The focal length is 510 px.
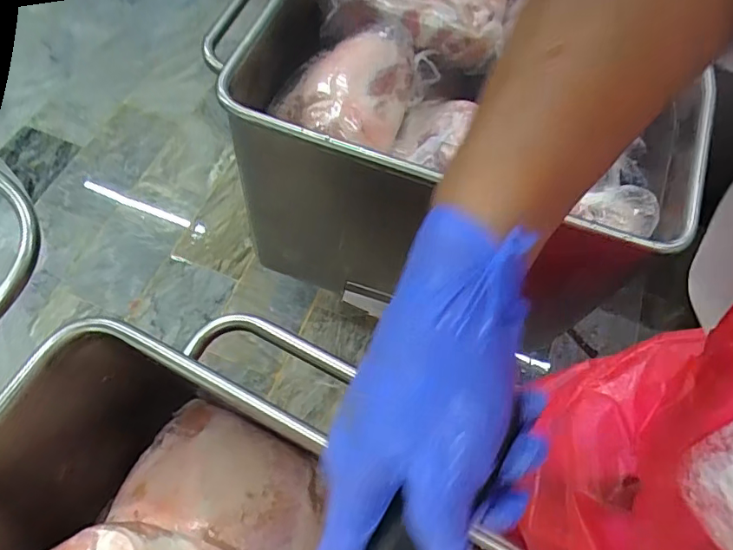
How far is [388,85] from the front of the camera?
0.80 meters

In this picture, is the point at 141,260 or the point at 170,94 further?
the point at 170,94

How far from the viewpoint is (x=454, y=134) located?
2.515 ft

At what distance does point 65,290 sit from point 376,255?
0.86m

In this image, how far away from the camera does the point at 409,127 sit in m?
0.80

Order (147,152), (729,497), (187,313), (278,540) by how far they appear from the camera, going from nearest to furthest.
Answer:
(729,497)
(278,540)
(187,313)
(147,152)

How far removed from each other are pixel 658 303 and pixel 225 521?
1.21 metres

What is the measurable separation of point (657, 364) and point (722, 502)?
23.1 centimetres

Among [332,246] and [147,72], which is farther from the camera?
[147,72]

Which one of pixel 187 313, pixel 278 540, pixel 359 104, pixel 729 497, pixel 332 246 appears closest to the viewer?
pixel 729 497

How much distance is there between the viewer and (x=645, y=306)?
4.352 ft

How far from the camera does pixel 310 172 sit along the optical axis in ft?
2.35

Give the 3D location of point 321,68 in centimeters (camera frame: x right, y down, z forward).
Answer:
(-7.0, -31.8, 78.7)

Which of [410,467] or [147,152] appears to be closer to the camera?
[410,467]

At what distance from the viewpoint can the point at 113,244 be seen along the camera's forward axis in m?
1.30

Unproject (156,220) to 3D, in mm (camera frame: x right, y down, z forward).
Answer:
(-547, -141, 1326)

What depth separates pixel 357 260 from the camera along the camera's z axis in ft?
2.95

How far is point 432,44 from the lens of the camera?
833 mm

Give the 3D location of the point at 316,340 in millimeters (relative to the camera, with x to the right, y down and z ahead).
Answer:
(-127, 165, 1280)

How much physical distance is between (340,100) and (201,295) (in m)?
0.70

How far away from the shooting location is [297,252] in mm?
911

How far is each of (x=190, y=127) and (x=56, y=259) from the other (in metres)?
0.51

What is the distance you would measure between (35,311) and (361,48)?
0.99 metres
